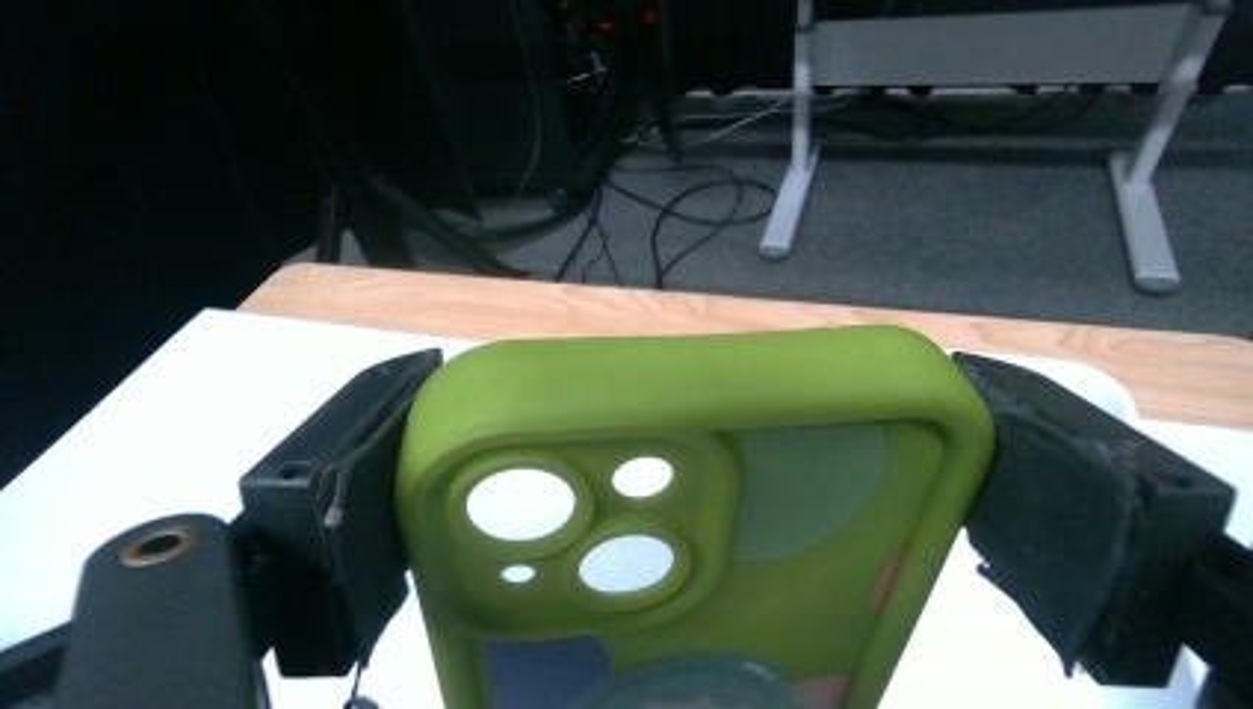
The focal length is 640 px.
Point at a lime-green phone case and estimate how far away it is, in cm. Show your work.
Position in the image: (684, 500)
Edge pixels: (404, 535), (965, 511)
Size in the image = sqrt((965 - 404)^2 + (535 - 511)^2) = 562 px
Real size: about 7.0 cm
Depth = focal length * real size / size in the image = 640 * 7.0 / 562 = 8.0 cm
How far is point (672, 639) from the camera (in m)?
0.091
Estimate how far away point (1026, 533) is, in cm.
7.7
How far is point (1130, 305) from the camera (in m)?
1.261
